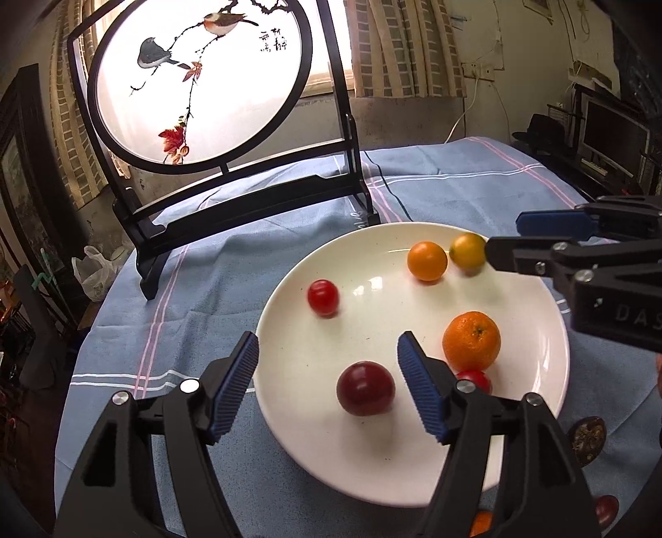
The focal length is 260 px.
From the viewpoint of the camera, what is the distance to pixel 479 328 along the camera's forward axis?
0.148 meters

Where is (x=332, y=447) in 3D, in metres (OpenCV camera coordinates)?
(0.003, 0.114, 0.137)

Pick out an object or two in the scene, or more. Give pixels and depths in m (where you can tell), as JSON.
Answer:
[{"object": "white plate", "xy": [372, 468], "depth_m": 0.123}, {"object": "dried fruit slice", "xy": [588, 439]}, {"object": "yellow-green fruit", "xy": [468, 250], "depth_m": 0.211}, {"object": "mandarin", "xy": [472, 342], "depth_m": 0.145}, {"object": "dark red plum", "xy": [365, 388], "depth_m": 0.141}, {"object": "dark red fruit", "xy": [606, 511]}]

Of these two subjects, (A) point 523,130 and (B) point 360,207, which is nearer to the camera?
(B) point 360,207

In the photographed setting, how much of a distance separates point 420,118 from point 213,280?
1020 mm

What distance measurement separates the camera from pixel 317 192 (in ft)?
1.117

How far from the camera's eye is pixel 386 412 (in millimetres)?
156

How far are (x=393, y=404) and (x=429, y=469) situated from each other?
0.186 ft

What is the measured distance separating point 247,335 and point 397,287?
16.5cm

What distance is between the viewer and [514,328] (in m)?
0.174

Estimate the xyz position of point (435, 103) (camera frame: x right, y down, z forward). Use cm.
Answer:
(45.0, -70.7, 82.2)

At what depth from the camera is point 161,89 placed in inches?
7.82

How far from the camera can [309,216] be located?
38.0 centimetres

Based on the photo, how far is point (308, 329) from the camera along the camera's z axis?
0.217 meters

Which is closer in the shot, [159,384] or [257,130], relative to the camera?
[159,384]

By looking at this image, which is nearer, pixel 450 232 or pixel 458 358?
pixel 458 358

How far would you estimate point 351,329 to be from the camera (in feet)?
0.703

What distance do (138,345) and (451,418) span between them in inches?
12.88
